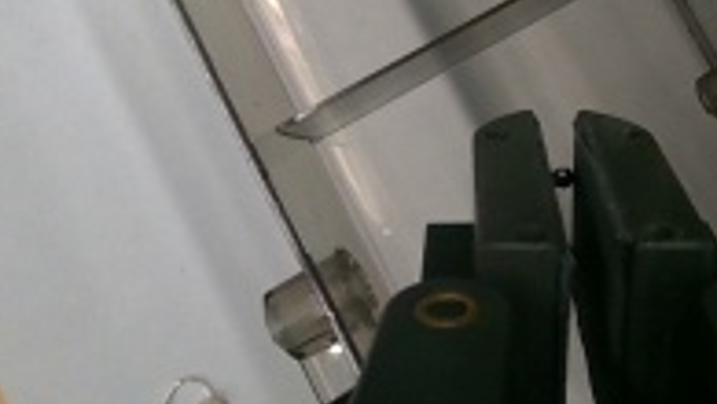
camera-to-point at column 509, row 258 distance:
7.3 centimeters.
camera-to-point at column 505, row 178 distance:
8.4 centimeters.
camera-to-point at column 546, row 314 distance:
7.4 centimeters.
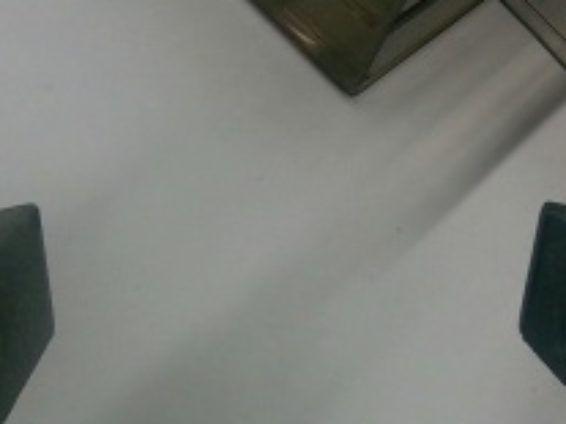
camera-to-point at column 520, row 258 distance:
21.5 centimeters.
camera-to-point at column 217, row 310 distance:
18.2 centimeters.
camera-to-point at column 121, row 64 distance:
21.4 centimeters.
